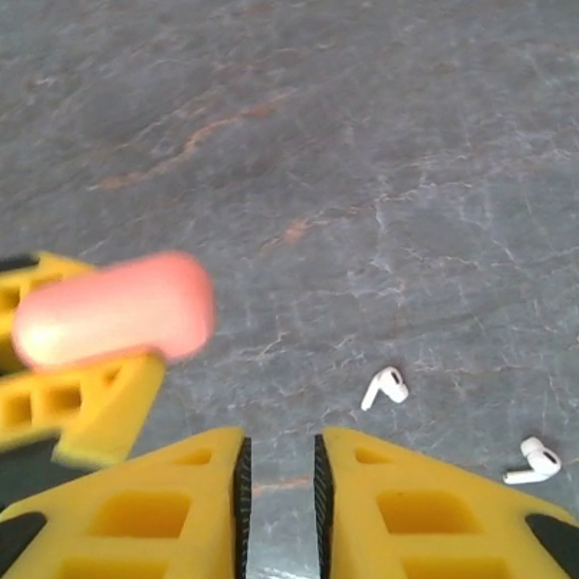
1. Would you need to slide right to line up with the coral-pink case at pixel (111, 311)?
no
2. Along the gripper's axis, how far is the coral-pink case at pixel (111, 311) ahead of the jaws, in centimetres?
approx. 7.0 centimetres
